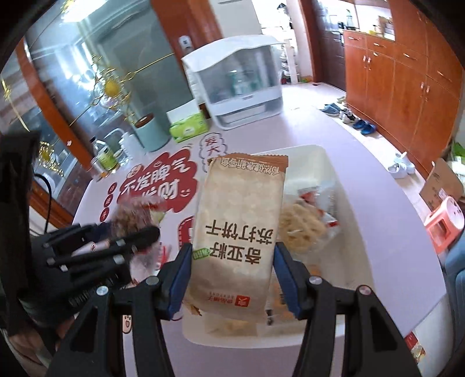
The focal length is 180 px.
Horizontally in the photo, is the path from the bin @ 348,226 to the tan cracker packet to the right or to the left?
Answer:
Left
Is the tan cracker packet too big across to fit between gripper fingers set to 10 cm? Answer yes or no.
Answer:
No
Against the tan cracker packet as a reference, what is the depth of the bin @ 348,226 relative to the camera? Answer farther or closer.
Answer:
Farther
